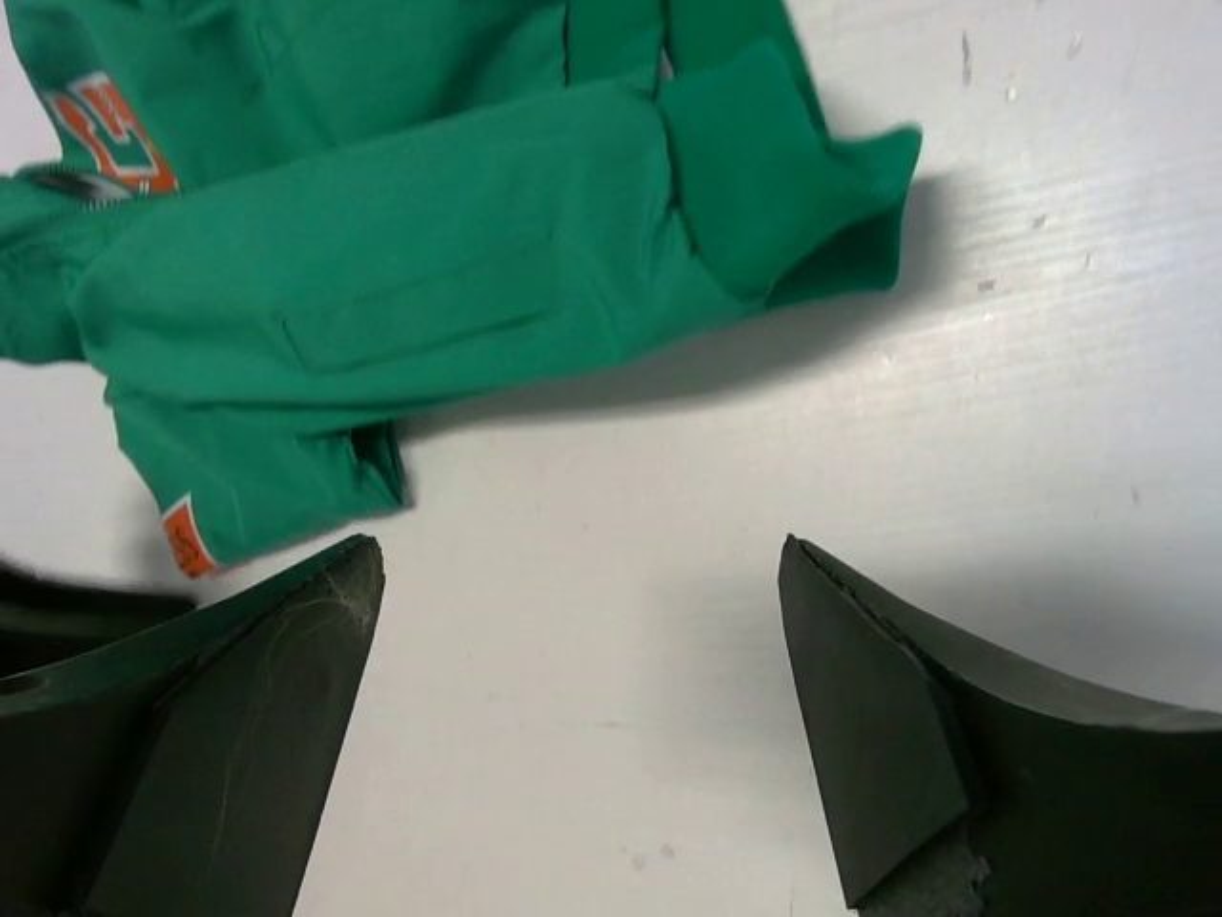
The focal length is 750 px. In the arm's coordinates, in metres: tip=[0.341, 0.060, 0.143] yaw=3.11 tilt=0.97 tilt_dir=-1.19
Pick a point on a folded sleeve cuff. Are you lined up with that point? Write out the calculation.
Folded sleeve cuff: at (783, 153)
Spot straight below the gripper: (776, 508)
Offset right in the picture ≈ 0.018 m
Offset up in the picture ≈ 0.101 m
Picture right, in the arm's axes = (cos(yaw), sin(yaw)) = (cos(3.11), sin(3.11)) = (-1.000, 0.032)
Picture up, in the arm's axes = (-sin(yaw), cos(yaw)) = (-0.032, -1.000)
Move = offset right × picture right + offset up × picture up = 0.018 × (-1.000, 0.032) + 0.101 × (-0.032, -1.000) = (-0.021, -0.100) m
New position = tip + move = (0.341, 0.060) + (-0.021, -0.100) = (0.320, -0.040) m
Length of the move = √((-0.021)² + (-0.100)²) = 0.102 m
Lined up (within 0.02 m)? 0.102 ≥ 0.02, so no
